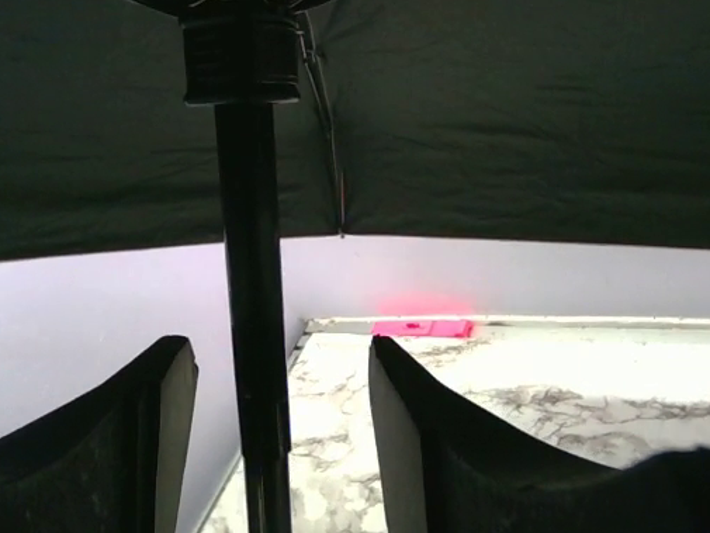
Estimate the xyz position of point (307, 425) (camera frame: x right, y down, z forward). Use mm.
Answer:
(-67, 218, 834)

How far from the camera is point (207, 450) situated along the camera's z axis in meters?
0.879

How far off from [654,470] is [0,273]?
777mm

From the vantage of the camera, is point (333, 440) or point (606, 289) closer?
point (606, 289)

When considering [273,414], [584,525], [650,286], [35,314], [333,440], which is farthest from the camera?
[333,440]

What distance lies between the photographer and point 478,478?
0.212 feet

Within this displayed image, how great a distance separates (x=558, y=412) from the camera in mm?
657

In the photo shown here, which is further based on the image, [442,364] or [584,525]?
[442,364]

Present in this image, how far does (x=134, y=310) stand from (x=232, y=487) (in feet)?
0.913

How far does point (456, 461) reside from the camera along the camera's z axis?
7.4 cm

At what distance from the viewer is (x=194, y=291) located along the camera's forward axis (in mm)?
883

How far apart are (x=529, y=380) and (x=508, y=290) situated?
0.371 feet

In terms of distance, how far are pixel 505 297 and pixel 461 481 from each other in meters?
0.725

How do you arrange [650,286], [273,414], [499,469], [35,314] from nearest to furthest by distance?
1. [499,469]
2. [273,414]
3. [650,286]
4. [35,314]

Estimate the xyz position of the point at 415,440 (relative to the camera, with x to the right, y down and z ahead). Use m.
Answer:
(0.008, 0.024, 0.085)

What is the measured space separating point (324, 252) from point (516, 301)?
10.62 inches

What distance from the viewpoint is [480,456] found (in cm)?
7.6

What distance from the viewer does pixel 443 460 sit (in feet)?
0.246

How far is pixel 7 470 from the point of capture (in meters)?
0.066

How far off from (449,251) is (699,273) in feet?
0.847

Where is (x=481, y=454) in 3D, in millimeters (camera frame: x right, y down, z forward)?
(16, 24, 77)

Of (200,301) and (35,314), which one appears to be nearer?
(35,314)

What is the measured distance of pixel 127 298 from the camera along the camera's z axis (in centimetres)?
80.0
